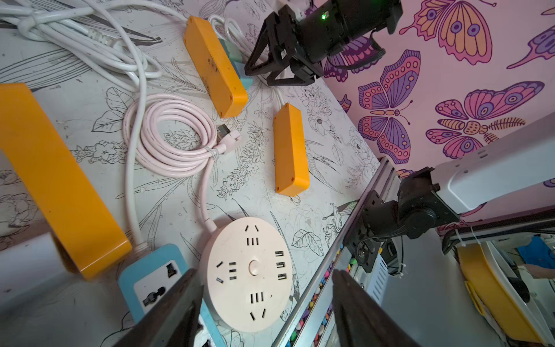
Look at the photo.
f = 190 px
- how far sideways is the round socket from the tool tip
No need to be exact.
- Something like 2 cm to the left.
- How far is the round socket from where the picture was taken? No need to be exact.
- It's roughly 22 cm from the lens.
